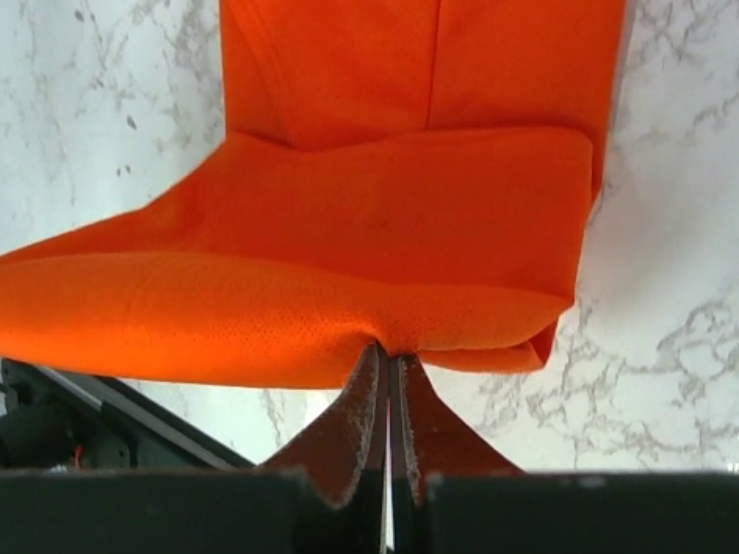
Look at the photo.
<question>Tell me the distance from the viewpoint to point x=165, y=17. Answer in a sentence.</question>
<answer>The range from the camera to point x=165, y=17 is 38.6 cm.</answer>
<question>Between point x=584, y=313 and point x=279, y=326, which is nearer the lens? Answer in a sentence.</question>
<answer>Out of point x=279, y=326 and point x=584, y=313, closest to the camera is point x=279, y=326.</answer>
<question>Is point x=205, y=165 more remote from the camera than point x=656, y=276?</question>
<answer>Yes.</answer>
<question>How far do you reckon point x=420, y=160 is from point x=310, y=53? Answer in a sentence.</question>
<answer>Point x=310, y=53 lies at a distance from point x=420, y=160 of about 8.7 cm.</answer>
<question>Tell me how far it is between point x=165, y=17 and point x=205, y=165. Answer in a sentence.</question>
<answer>The distance of point x=165, y=17 from point x=205, y=165 is about 11.1 cm.</answer>
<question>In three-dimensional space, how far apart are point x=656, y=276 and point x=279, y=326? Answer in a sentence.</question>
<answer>In the real scene, point x=656, y=276 and point x=279, y=326 are separated by 17.5 cm, point to point.</answer>
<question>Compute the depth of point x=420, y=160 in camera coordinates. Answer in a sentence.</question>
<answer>The range from the camera to point x=420, y=160 is 28.4 cm.</answer>
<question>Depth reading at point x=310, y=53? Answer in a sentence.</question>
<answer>The range from the camera to point x=310, y=53 is 31.6 cm.</answer>
